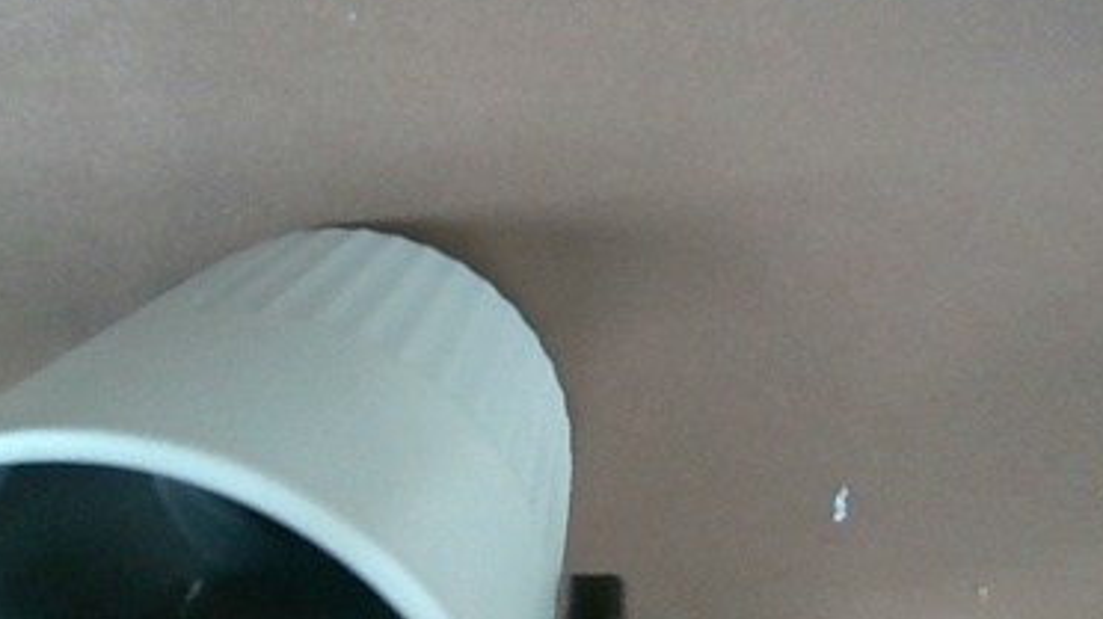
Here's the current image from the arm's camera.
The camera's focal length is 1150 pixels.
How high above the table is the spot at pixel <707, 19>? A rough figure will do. ~0.00 meters
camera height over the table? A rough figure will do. ~0.18 meters
